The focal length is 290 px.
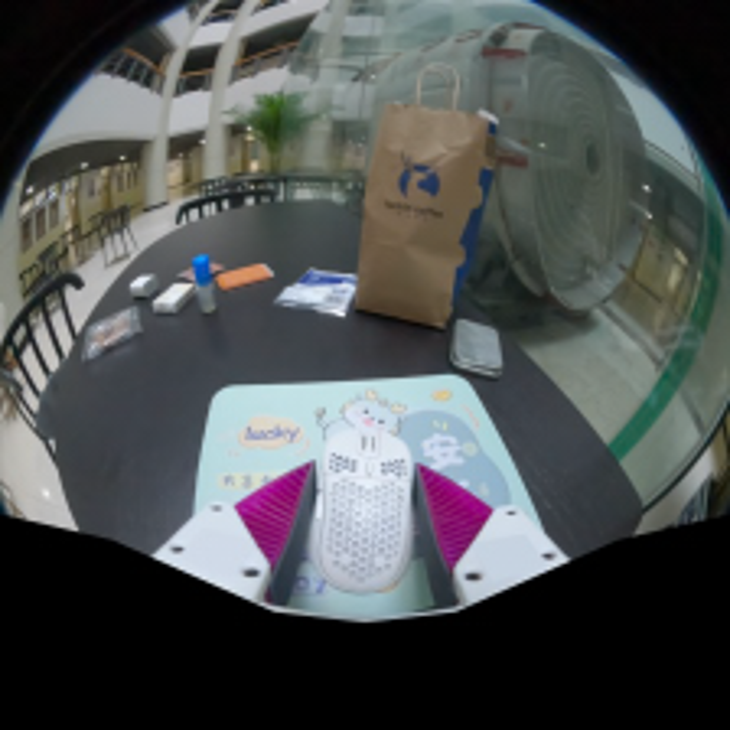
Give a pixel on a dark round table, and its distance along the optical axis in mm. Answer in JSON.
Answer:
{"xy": [164, 408], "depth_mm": 225}

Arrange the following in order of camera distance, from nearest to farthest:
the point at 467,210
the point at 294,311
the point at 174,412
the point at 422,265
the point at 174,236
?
the point at 174,412, the point at 467,210, the point at 422,265, the point at 294,311, the point at 174,236

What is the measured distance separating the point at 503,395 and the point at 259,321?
311 millimetres

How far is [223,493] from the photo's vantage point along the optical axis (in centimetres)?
17.6

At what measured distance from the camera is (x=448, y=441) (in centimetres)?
23.5

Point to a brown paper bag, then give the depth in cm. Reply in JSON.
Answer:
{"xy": [425, 216], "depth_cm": 28.3}

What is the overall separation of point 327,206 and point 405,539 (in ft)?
3.833

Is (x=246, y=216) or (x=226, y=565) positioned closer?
(x=226, y=565)

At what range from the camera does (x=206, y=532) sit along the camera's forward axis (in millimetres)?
77

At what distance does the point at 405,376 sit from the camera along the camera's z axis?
0.972 ft

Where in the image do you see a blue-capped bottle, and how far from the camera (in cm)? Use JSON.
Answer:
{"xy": [210, 281], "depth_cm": 34.2}

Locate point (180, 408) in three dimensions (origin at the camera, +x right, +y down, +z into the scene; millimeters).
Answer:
(-176, 43, 229)

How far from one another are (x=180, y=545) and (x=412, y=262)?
33.6 centimetres

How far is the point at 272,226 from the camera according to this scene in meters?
0.736

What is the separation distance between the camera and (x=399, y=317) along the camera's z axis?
0.377 metres

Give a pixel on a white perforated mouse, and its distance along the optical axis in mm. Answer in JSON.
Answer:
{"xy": [360, 516], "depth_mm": 146}

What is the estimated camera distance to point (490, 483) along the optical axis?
203 millimetres

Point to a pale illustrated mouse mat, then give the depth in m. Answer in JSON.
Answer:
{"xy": [294, 425], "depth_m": 0.234}

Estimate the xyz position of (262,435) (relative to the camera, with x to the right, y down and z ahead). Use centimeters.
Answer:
(-8.6, 5.9, 22.2)

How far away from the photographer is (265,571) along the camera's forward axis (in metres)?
0.066

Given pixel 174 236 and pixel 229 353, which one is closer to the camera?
pixel 229 353

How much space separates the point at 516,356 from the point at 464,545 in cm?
32.1

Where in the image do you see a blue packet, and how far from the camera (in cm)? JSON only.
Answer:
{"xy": [321, 294], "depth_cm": 40.8}
